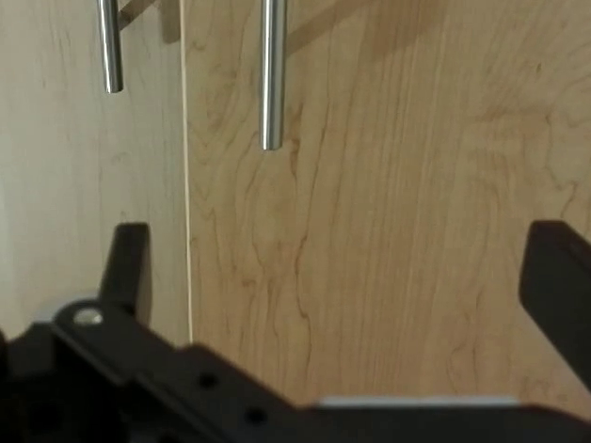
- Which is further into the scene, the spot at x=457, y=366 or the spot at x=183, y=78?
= spot at x=457, y=366
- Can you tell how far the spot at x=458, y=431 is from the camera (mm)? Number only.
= 96
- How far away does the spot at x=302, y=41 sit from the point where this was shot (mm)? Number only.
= 421
